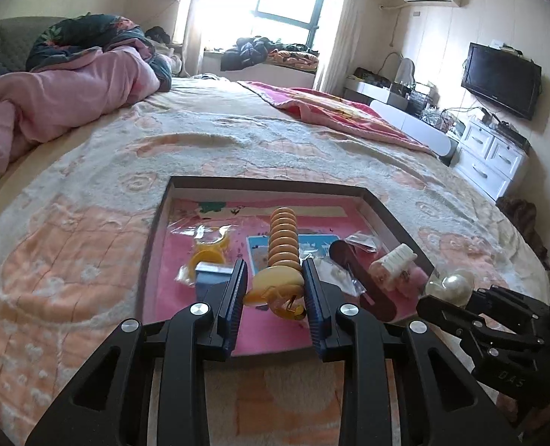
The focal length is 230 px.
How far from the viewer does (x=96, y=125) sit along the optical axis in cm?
45.3

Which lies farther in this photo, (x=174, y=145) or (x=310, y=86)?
(x=310, y=86)

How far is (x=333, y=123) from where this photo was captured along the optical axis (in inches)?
29.15

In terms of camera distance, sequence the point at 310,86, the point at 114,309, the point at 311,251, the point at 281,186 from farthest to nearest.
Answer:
the point at 310,86 > the point at 281,186 > the point at 311,251 > the point at 114,309

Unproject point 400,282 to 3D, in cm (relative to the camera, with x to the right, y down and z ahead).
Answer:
(13.8, 6.8, 22.4)

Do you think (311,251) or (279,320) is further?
(311,251)

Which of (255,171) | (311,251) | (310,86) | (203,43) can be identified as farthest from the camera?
(310,86)

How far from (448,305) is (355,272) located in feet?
0.378

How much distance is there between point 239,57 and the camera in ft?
6.984

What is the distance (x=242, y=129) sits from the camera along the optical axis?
568 mm

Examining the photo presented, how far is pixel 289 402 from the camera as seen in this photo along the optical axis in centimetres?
13.4

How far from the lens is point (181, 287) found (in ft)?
0.642

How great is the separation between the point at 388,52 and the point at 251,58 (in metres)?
1.813

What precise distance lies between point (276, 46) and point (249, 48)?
38.1cm

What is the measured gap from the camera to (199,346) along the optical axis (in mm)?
66

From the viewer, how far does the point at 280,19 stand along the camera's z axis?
2.285 meters

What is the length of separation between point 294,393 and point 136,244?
217 millimetres

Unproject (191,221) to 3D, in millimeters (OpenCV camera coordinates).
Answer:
(-101, -1, 271)

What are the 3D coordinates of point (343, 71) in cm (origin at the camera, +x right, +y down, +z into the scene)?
(87.0, -189.4, 238.2)

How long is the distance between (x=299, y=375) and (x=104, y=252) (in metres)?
0.231

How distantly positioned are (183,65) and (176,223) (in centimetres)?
239.6

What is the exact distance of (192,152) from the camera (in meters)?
0.421

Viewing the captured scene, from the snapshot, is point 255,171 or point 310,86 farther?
point 310,86
